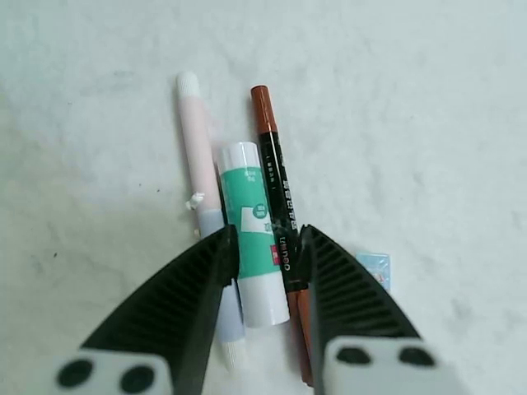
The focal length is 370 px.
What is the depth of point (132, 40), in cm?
20.1
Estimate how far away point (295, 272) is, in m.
0.17
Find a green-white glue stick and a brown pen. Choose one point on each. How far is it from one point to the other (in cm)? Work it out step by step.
Green-white glue stick: pixel (250, 206), depth ~ 16.9 cm
Brown pen: pixel (268, 139), depth ~ 18.3 cm
Offset across the image ~ 3.4 cm
Depth offset = 18.3 - 16.9 = 1.4 cm
Total distance = sqrt(offset across the image**2 + depth offset**2) = sqrt(3.4**2 + 1.4**2) = 3.7 cm
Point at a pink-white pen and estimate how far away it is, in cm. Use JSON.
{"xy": [196, 148], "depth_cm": 18.5}
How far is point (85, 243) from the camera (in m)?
0.18
